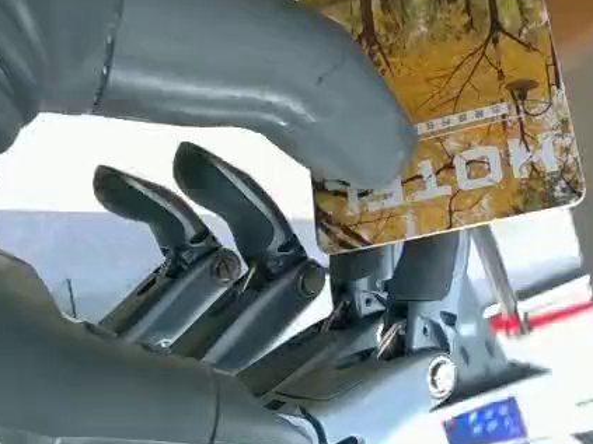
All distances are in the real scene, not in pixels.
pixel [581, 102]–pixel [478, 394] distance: 123 centimetres
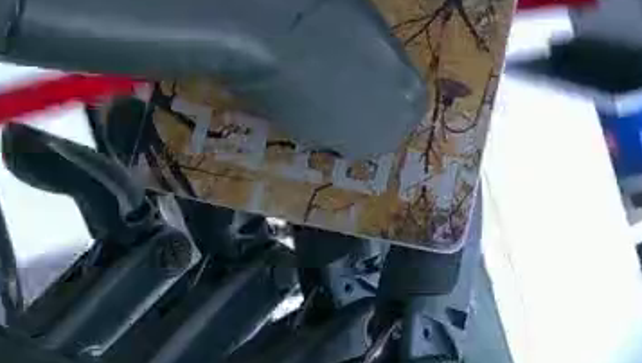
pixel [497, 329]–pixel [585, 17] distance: 216 centimetres
